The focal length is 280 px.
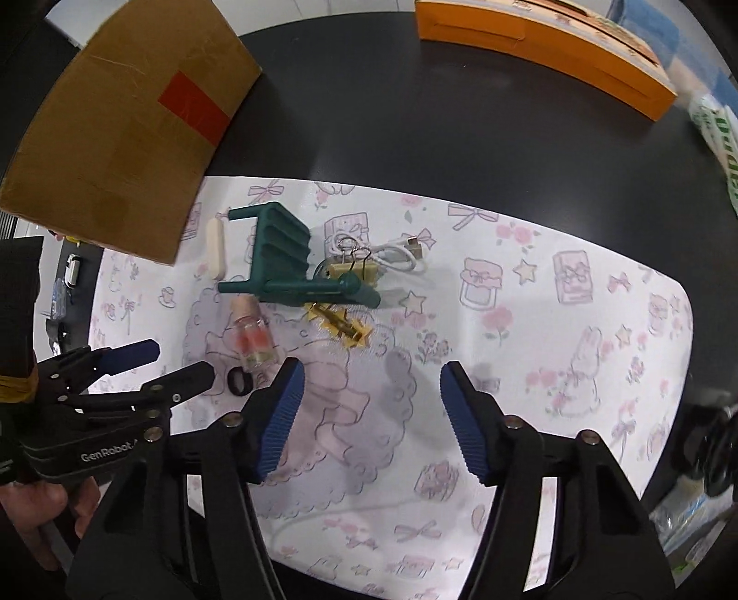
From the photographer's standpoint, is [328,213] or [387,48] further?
[387,48]

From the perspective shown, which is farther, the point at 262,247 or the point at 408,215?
the point at 408,215

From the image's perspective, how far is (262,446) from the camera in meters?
0.070

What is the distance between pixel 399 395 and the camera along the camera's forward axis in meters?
0.200

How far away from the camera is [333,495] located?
0.198m

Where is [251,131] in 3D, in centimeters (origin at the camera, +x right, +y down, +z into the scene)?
(-13.6, -18.4, 26.6)

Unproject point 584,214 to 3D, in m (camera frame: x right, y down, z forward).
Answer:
(0.184, -0.067, 0.187)

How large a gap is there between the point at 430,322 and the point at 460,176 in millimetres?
122

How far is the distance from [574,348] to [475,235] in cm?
12.0

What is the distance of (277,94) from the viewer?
269 mm

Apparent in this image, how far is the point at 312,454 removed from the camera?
0.206 metres

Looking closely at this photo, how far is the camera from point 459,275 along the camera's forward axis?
203mm

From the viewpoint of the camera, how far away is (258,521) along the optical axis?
0.206 meters

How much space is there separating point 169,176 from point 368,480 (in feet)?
1.115

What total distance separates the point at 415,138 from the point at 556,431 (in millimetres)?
275

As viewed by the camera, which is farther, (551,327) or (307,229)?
(307,229)

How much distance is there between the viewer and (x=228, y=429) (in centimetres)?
7.2

